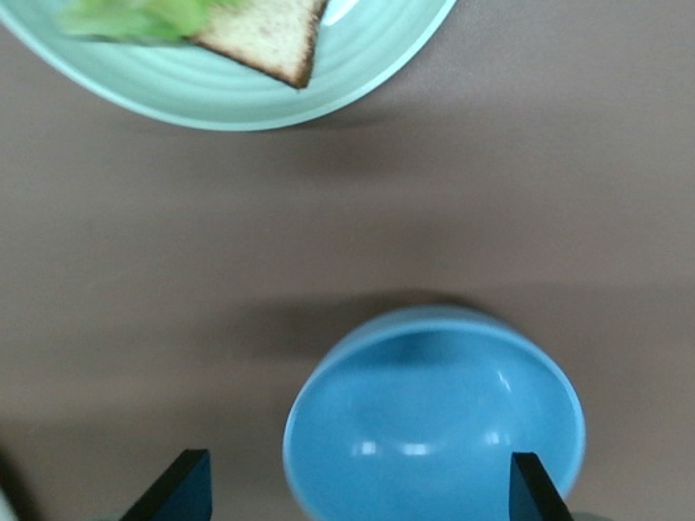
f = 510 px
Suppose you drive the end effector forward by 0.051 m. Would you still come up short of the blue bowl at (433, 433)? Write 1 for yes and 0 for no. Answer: 1
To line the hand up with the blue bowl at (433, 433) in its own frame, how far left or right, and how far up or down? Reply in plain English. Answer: Move 0.031 m to the right and 0.035 m down.
